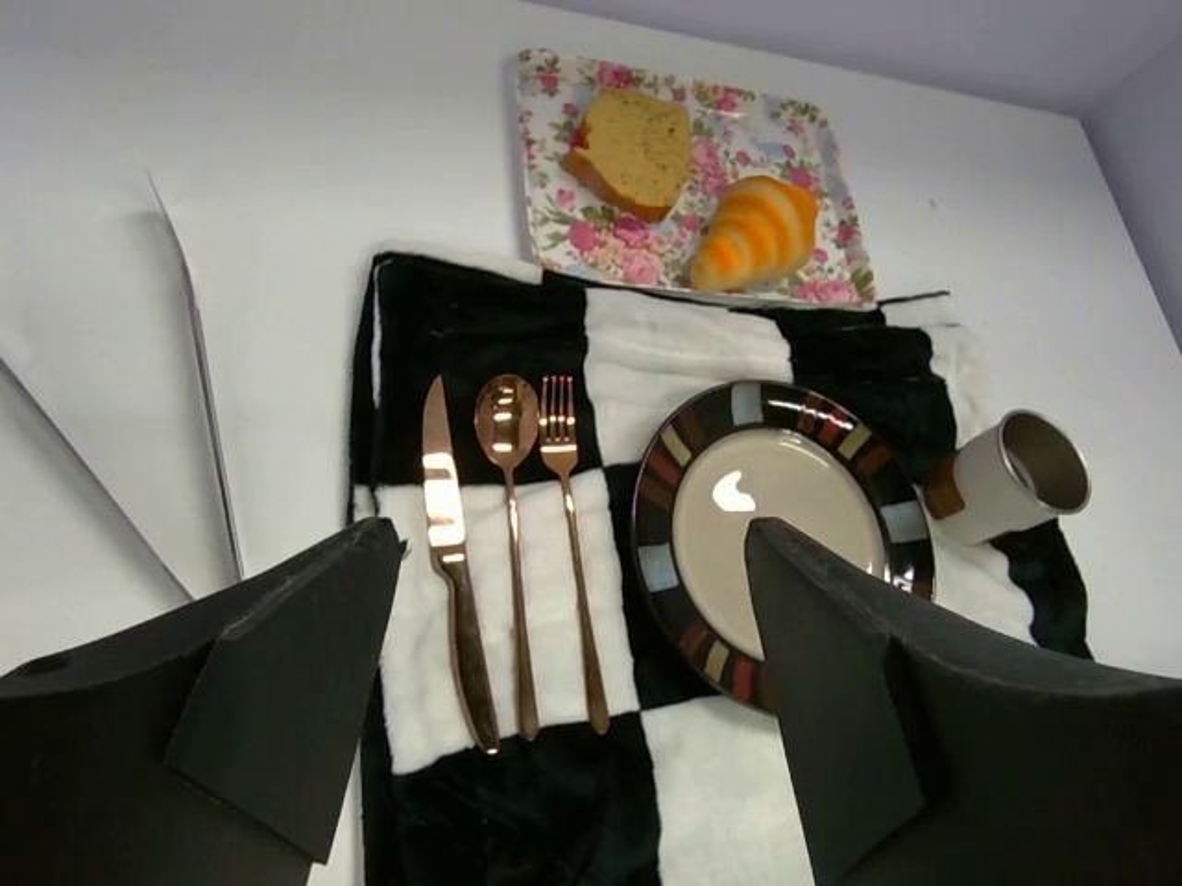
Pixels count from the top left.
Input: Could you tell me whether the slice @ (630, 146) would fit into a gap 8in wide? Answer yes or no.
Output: Yes.
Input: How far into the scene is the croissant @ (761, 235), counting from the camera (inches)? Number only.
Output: 20.6
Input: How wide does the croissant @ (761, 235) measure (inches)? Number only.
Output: 3.2
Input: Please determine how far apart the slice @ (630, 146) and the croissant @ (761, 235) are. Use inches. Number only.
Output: 4.7
